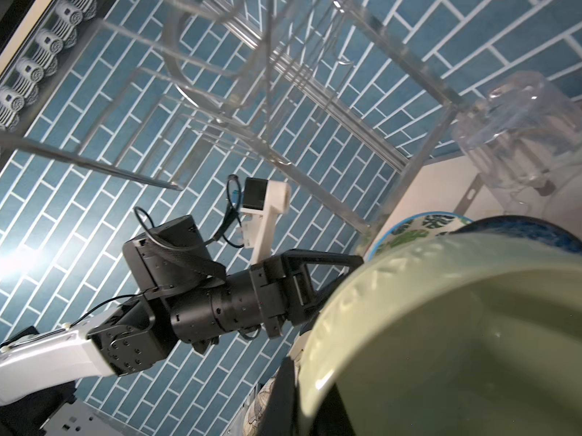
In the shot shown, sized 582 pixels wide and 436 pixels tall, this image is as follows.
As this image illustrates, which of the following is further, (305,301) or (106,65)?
(106,65)

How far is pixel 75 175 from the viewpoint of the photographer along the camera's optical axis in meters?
0.644

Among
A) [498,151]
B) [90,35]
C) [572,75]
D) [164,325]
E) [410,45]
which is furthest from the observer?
[90,35]

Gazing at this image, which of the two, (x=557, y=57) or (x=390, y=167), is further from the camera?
(x=390, y=167)

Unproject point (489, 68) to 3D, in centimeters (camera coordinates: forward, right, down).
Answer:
(34.2, 28.0, -19.7)

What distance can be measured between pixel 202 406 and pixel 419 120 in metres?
0.890

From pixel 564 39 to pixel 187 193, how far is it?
0.711 meters

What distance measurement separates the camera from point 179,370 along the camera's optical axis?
682 millimetres

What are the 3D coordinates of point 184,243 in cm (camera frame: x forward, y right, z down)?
(23.6, -9.9, 2.3)

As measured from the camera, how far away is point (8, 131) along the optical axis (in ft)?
2.064

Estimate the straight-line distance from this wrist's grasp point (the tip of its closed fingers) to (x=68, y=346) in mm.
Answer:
311

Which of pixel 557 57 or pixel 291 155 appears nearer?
pixel 557 57

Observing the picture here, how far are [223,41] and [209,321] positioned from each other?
0.680 meters

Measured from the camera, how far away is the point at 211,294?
0.813 feet

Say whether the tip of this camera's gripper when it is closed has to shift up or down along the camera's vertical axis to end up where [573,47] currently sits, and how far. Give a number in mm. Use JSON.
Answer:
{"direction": "up", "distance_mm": 230}

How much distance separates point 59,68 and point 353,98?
71.6 centimetres

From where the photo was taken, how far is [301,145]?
2.261 ft

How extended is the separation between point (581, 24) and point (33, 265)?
106.5 centimetres

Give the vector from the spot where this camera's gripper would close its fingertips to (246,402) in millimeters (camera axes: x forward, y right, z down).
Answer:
(597, -128, 439)

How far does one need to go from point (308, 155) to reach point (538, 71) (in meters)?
0.467

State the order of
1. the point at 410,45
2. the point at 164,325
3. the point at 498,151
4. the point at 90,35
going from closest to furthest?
the point at 498,151 → the point at 164,325 → the point at 410,45 → the point at 90,35

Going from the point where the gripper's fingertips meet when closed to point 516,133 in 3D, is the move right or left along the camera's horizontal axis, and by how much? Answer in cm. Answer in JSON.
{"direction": "right", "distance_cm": 17.0}

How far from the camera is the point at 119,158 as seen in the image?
630mm

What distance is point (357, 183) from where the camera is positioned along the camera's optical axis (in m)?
0.705

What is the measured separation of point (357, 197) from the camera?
0.706 meters

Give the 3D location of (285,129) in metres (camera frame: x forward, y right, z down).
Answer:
(0.685, -0.012, -0.226)

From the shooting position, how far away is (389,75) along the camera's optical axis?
475 millimetres
